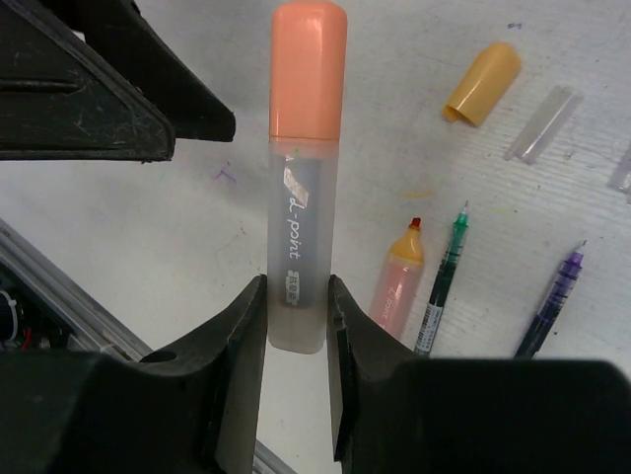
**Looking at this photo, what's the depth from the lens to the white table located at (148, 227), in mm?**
Roughly 371 mm.

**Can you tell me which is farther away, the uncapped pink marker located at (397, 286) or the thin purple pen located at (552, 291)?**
That's the uncapped pink marker.

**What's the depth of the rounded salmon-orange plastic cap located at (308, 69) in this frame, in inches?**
Looks like 4.5 in.

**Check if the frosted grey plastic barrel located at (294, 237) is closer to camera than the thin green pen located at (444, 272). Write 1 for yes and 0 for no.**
1

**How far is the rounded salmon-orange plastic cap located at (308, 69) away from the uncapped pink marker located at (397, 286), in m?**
About 0.158 m.

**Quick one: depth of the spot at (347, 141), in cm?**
Close to 26.6 cm.

